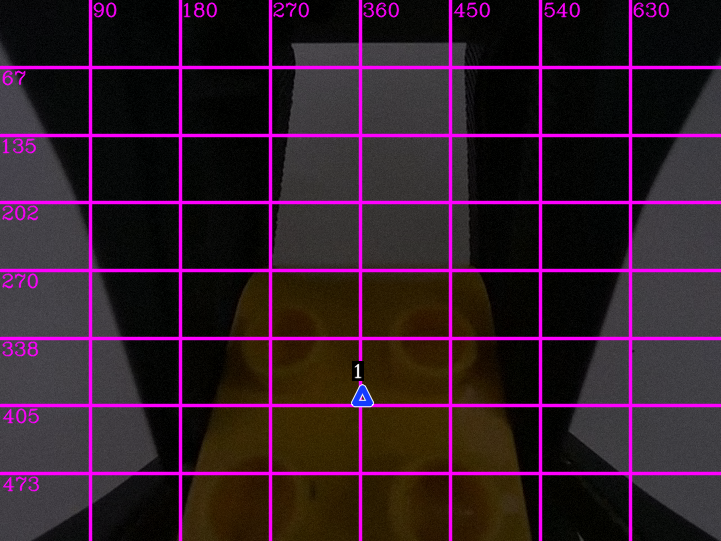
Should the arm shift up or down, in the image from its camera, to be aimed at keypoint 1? Nudge it up.
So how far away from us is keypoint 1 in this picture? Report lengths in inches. Its depth is about 2.1 inches.
